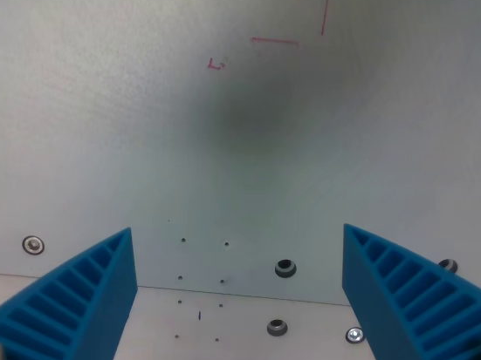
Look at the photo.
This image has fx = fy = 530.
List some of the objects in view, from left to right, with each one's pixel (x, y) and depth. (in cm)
silver metal screw: [32, 245]; 44.5 cm
black rubber grommet: [278, 327]; 48.4 cm
black rubber grommet: [285, 268]; 45.8 cm
silver metal screw: [354, 335]; 48.7 cm
black rubber grommet: [450, 265]; 45.4 cm

